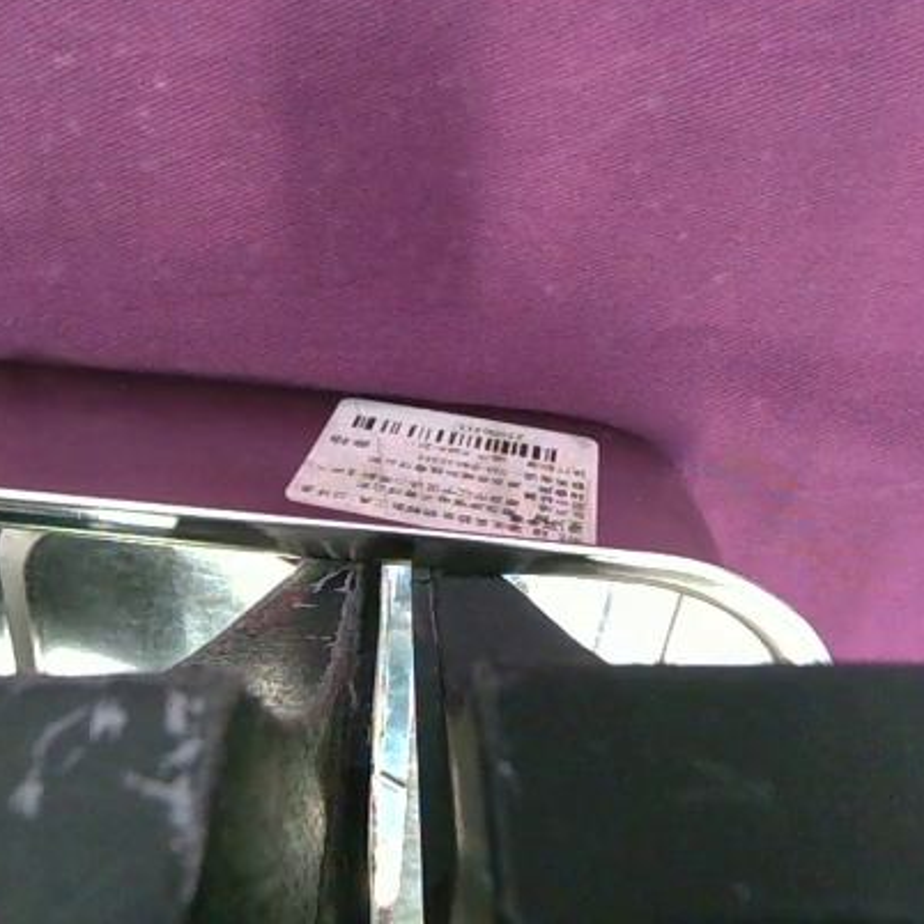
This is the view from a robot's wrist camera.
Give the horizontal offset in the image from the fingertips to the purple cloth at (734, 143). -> right by 4.5 cm
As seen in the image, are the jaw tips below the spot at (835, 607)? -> no
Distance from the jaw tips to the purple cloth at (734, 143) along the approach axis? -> around 2.2 cm
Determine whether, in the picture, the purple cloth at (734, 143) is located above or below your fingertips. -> above
